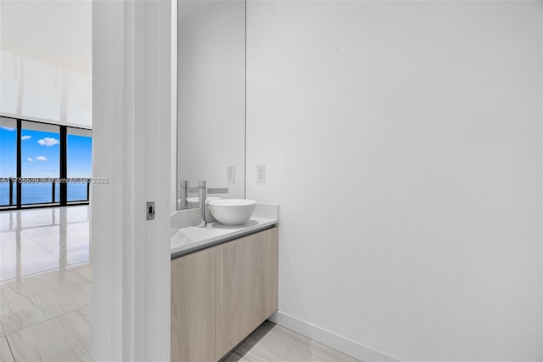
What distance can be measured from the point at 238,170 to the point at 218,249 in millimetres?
745

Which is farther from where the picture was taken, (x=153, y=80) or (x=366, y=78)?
(x=366, y=78)

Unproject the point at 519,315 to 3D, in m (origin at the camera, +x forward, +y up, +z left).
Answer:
(0.90, -0.55, -1.02)

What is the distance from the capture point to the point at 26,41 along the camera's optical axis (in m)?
2.23

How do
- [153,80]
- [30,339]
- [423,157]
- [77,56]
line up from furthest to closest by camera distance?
[77,56]
[30,339]
[423,157]
[153,80]

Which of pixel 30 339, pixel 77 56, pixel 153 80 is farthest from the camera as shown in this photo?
pixel 77 56

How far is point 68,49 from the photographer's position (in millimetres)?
2439

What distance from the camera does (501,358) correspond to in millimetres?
928

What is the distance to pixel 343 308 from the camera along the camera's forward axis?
4.30 ft

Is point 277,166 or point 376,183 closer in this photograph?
point 376,183

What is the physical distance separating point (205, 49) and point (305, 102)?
78 centimetres

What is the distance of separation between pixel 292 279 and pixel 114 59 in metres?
1.48

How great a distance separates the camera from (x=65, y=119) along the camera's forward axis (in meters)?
4.02

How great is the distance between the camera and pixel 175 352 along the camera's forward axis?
89 cm

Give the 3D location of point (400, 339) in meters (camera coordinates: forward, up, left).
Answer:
(1.15, -0.83, -0.68)

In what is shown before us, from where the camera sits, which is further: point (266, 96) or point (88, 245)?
point (88, 245)

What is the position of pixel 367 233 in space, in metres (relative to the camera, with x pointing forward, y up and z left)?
(1.24, -0.30, -0.55)

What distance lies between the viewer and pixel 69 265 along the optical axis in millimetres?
2219

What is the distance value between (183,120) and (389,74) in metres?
1.20

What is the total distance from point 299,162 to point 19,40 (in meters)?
3.16

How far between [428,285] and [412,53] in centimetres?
116

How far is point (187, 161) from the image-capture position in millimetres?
1362

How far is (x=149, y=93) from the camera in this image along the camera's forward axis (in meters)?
0.70
